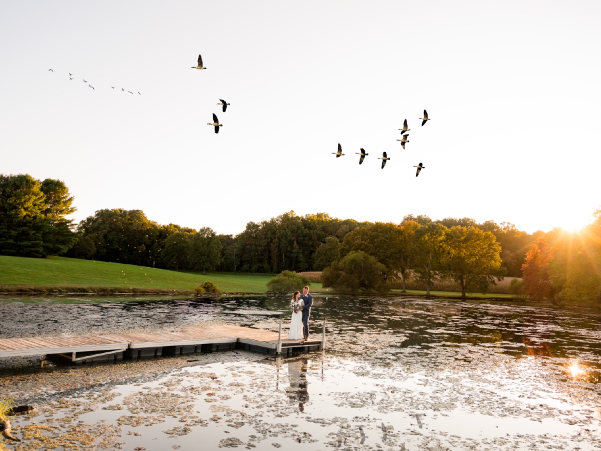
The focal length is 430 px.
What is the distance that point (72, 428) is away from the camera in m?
9.80

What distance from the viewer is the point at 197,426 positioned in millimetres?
10477

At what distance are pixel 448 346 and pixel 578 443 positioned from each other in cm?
1395

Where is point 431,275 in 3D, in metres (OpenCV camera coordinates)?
(22.20, 8.50, 73.29)

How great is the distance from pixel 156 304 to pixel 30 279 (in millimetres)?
19715

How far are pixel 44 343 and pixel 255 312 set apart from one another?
23055 mm

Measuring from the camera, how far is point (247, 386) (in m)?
14.4

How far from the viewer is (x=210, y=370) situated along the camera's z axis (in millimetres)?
16599

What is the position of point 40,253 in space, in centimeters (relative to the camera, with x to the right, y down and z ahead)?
(-4784, 518, 7970)

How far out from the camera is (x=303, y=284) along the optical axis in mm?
63868

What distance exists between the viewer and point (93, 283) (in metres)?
55.1

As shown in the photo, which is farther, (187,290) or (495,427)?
(187,290)

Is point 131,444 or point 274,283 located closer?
point 131,444

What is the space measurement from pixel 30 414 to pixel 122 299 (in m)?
37.3

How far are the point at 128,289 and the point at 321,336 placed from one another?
37292 mm

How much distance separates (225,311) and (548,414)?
30243 mm

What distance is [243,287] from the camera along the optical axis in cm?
7070

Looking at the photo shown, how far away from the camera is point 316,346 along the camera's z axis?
22.2 meters

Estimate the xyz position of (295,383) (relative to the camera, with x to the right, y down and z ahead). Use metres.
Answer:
(-0.17, 5.50, 15.08)

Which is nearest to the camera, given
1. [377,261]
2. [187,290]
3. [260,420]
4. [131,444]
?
[131,444]

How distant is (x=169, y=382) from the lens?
14404 millimetres

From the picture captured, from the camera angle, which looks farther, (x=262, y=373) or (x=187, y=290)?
(x=187, y=290)

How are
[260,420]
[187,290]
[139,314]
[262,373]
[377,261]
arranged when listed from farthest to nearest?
[377,261] > [187,290] > [139,314] > [262,373] > [260,420]
